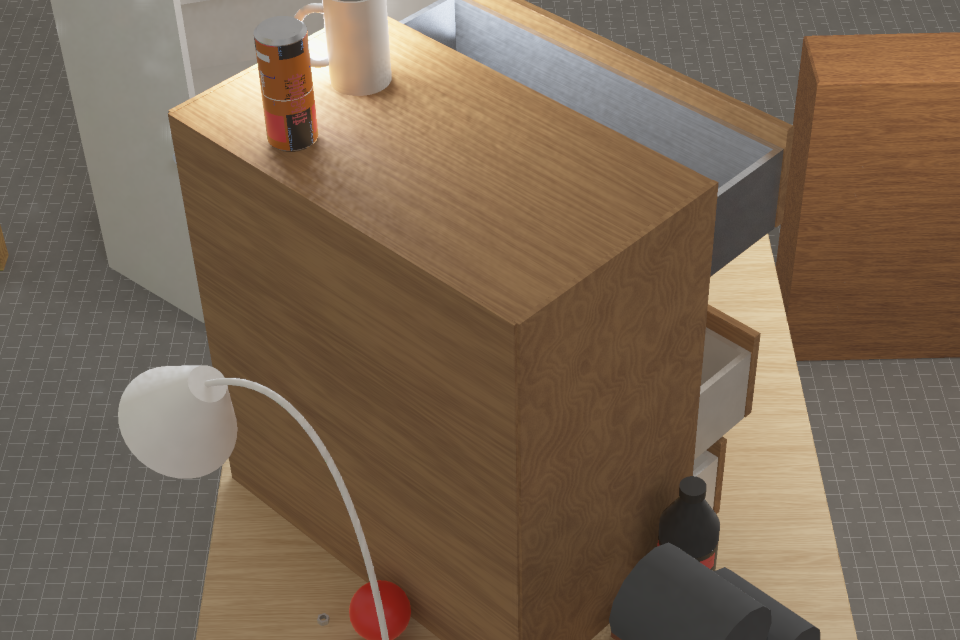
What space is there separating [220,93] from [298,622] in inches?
24.73

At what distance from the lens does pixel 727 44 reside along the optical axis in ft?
13.398

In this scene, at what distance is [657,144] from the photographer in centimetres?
187.4

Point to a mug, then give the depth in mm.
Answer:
(354,44), 1742 mm

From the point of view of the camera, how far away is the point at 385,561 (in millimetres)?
1936

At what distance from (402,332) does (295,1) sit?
1963 mm

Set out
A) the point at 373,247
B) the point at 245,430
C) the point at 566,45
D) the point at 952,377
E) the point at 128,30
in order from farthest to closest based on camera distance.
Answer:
the point at 952,377 → the point at 128,30 → the point at 245,430 → the point at 566,45 → the point at 373,247

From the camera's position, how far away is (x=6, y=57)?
4117 mm

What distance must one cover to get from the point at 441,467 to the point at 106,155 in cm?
172.5

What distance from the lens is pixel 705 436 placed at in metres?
1.935

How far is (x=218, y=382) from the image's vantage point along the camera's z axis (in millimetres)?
1604

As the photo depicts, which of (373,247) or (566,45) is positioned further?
(566,45)

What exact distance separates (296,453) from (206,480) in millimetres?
1097

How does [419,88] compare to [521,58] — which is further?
[521,58]

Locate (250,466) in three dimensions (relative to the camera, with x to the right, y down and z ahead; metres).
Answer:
(-0.288, 0.184, 2.078)

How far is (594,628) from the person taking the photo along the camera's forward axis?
1922 millimetres

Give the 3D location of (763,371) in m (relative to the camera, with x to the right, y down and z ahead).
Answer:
(0.387, 0.070, 2.266)

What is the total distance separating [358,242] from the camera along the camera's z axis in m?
1.619
